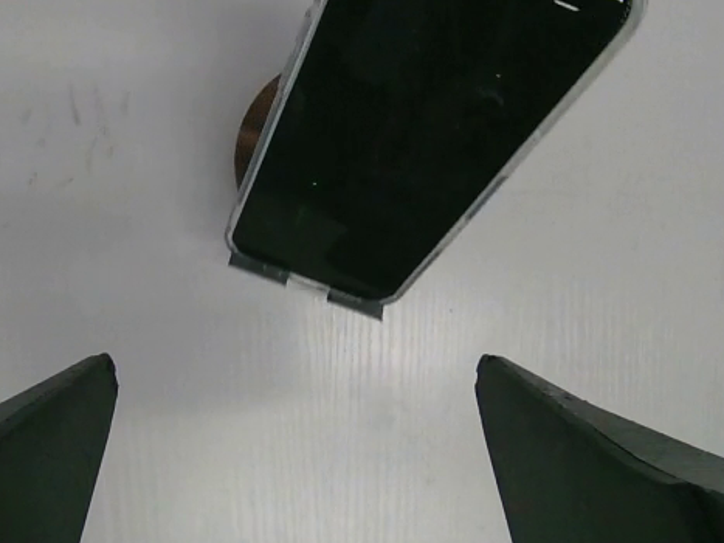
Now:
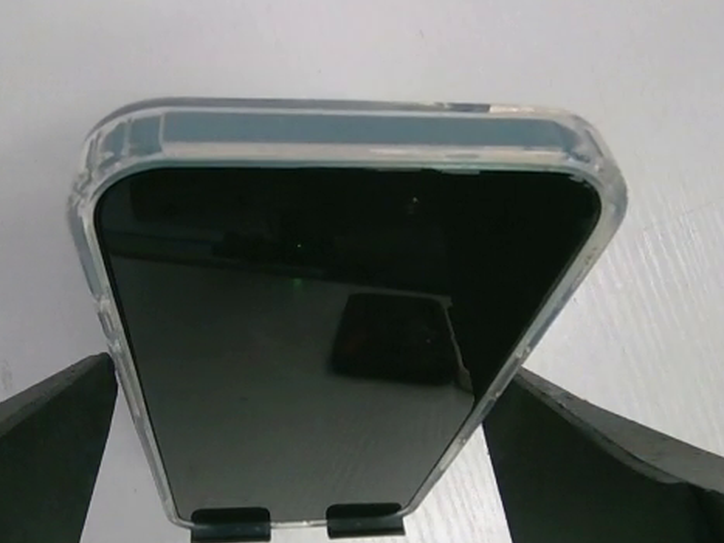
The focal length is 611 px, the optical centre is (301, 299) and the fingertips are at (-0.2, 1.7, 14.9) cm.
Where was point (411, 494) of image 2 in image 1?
[395, 285]
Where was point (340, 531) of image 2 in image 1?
[335, 298]
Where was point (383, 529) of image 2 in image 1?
[366, 310]
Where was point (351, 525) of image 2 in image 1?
[344, 297]
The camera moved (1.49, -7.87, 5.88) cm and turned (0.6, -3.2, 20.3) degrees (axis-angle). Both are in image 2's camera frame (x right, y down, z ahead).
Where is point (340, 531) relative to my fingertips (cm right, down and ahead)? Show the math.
In image 1: (335, 298)
Lens distortion: small
With the camera's turn undone = (335, 298) rotated by (-0.6, 3.2, -20.3) degrees = (367, 286)
Disparity in y = 286 - 531 = -245 px
Pixels from centre = 286 - 299 = -13 px
Depth = (focal length × move down - pixels from centre × move ahead) / disparity = (611 × (-7.87) - (-13) × 5.88) / (-245) = (-4808.57 - (-76.44)) / (-245) = -4732.13 / (-245) = 19.3 cm
Right of the camera = (x - centre x) × depth / focal length = (340 - 301) × 19.3 / 611 = 1.2 cm
Down from the camera = (y - centre y) × depth / focal length = (531 - 299) × 19.3 / 611 = 7.3 cm
From the fingertips = (right, down, depth) - fingertips = (1.2, 7.3, 19.3) - (-0.2, 1.7, 14.9) = (1.4, 5.6, 4.4) cm
Is that point where the fingertips would close? no
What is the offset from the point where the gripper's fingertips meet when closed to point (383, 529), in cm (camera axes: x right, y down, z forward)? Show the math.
In image 1: (366, 310)
Lens distortion: small
With the camera's turn undone = (366, 310) rotated by (-0.6, 3.2, -20.3) degrees = (401, 287)
Disparity in y = 287 - 529 = -242 px
Pixels from centre = 287 - 299 = -12 px
Depth = (focal length × move down - pixels from centre × move ahead) / disparity = (611 × (-7.87) - (-12) × 5.88) / (-242) = (-4808.57 - (-70.56)) / (-242) = -4738.01 / (-242) = 19.6 cm
Right of the camera = (x - centre x) × depth / focal length = (383 - 301) × 19.6 / 611 = 2.6 cm
Down from the camera = (y - centre y) × depth / focal length = (529 - 299) × 19.6 / 611 = 7.4 cm
From the fingertips = (right, down, depth) - fingertips = (2.6, 7.4, 19.6) - (-0.2, 1.7, 14.9) = (2.8, 5.7, 4.7) cm
Is that point where the fingertips would close? no
